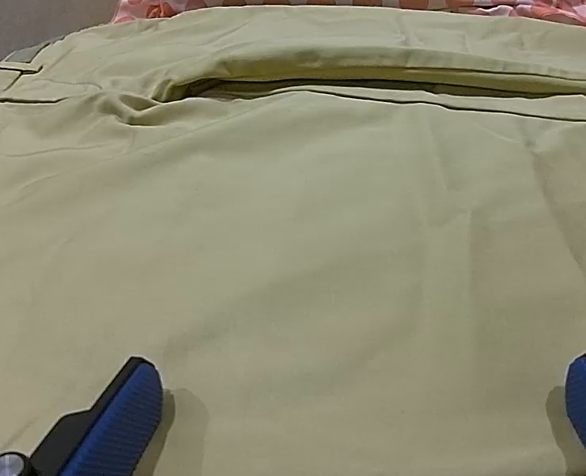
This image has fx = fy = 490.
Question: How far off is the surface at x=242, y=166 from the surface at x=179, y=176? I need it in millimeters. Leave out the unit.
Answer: 26

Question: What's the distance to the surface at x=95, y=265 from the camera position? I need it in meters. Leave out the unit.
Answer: 0.157

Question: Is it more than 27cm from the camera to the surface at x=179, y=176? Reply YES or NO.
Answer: NO

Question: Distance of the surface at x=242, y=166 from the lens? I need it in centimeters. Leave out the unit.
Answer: 19.5

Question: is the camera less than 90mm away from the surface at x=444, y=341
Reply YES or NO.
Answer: NO

